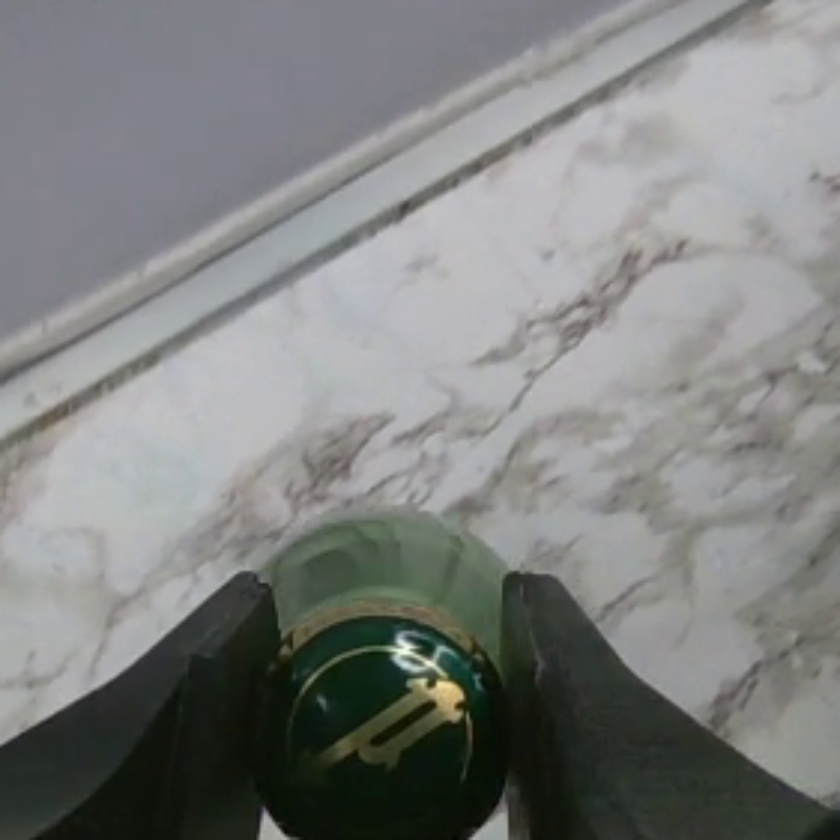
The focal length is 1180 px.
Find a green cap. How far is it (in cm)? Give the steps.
Location: (381, 715)
Endpoints: (258, 739), (506, 739)
Size in pixels = 506 - 258 = 248 px
True size ≈ 2.5 cm
Distance = focal length · true size / size in pixels = 1180 · 2.5 / 248 = 11.9 cm
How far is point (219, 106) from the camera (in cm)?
43.5
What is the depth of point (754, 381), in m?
0.47
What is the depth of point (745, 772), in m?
0.08
